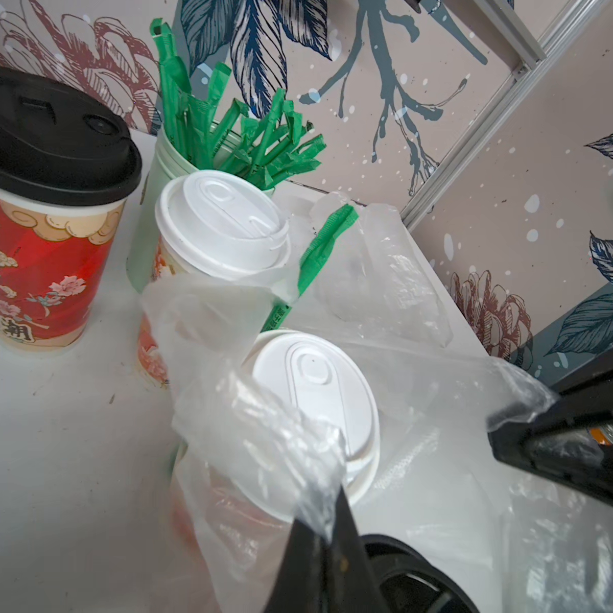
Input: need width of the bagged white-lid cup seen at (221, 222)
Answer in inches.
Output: 3.3 inches
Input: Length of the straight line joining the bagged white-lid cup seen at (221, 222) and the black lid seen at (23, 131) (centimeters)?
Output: 9.8 centimeters
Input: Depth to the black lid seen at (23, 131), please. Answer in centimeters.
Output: 16.3 centimeters
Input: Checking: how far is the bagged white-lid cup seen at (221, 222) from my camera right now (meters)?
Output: 0.206 meters
